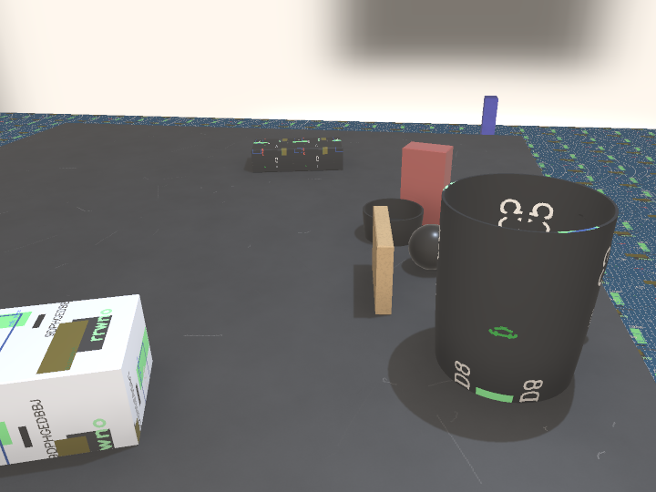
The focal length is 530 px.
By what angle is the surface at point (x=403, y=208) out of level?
86 degrees

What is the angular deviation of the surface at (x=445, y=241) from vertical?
0 degrees

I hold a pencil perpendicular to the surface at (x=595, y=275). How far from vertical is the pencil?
88 degrees

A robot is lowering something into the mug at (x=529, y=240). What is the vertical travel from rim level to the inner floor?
109 mm

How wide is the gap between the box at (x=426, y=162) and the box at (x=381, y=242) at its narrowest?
100 mm

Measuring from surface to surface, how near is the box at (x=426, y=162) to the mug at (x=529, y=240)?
164 mm

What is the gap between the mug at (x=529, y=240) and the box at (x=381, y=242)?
39 mm

